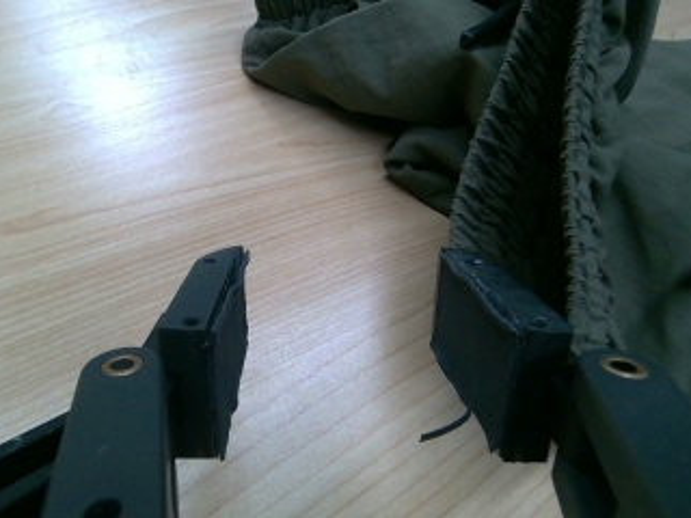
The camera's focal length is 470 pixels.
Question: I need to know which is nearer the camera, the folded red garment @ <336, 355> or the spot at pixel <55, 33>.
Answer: I can't answer that: there isn't a folded red garment in the photo.

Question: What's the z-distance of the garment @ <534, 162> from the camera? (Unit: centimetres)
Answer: 15.7 centimetres, roughly.

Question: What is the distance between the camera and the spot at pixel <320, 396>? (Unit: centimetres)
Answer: That's 14.8 centimetres.

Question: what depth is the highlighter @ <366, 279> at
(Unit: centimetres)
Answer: There isn't a highlighter in this view.

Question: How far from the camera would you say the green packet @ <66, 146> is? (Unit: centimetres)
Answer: I don't see a green packet.

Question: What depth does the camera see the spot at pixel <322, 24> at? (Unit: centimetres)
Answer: I'd estimate 21.9 centimetres.

